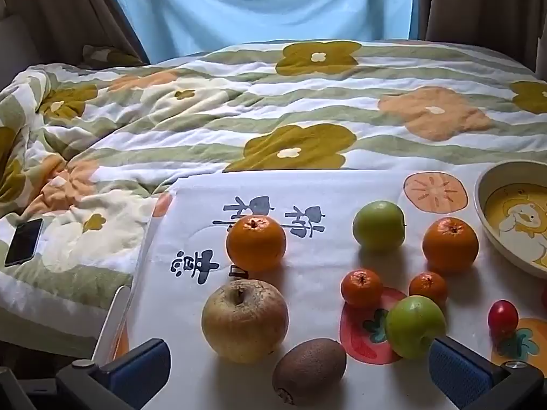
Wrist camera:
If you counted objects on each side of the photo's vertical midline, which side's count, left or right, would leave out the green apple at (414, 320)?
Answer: Left.
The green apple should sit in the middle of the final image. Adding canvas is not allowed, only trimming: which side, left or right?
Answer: Left.
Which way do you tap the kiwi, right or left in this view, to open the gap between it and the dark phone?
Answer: Right.
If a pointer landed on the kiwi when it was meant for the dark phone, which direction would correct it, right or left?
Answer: Left.
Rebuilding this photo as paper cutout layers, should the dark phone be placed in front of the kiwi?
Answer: No.
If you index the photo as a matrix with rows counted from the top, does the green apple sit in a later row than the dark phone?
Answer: Yes.
